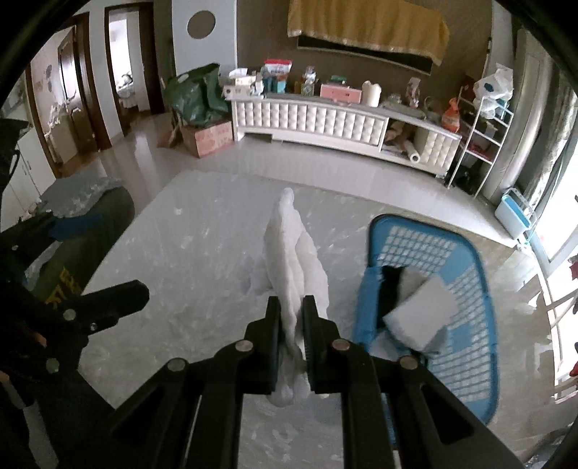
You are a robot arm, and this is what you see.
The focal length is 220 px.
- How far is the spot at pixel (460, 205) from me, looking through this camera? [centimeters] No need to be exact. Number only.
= 121
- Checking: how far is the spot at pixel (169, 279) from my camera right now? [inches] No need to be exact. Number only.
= 13
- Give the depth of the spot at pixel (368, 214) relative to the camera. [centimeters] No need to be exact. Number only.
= 45
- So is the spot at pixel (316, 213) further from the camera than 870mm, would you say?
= No.
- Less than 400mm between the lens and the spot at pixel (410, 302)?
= Yes.
